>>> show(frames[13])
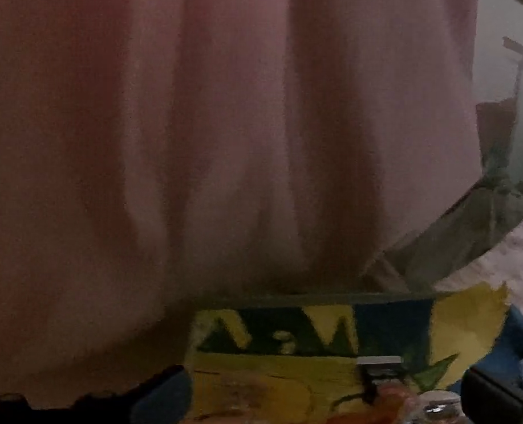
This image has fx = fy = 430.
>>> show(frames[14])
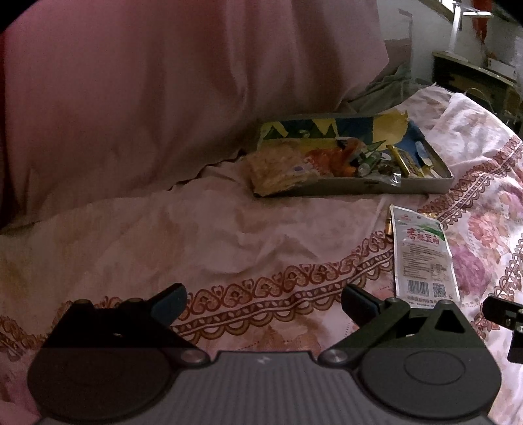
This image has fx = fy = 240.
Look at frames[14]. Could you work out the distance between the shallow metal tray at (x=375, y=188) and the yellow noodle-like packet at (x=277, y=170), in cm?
15.6cm
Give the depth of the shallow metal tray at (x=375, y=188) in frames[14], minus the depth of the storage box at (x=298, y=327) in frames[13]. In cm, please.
-9.9cm
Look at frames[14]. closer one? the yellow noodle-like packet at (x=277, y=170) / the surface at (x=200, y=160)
The yellow noodle-like packet at (x=277, y=170)
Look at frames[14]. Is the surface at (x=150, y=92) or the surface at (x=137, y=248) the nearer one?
The surface at (x=137, y=248)
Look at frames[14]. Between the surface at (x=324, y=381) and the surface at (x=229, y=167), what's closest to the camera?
The surface at (x=324, y=381)
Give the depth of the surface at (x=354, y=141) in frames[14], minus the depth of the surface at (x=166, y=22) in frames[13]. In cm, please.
9.1cm
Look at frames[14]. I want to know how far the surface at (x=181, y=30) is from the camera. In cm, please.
31.9cm
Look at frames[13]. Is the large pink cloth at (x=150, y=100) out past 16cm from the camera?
Yes
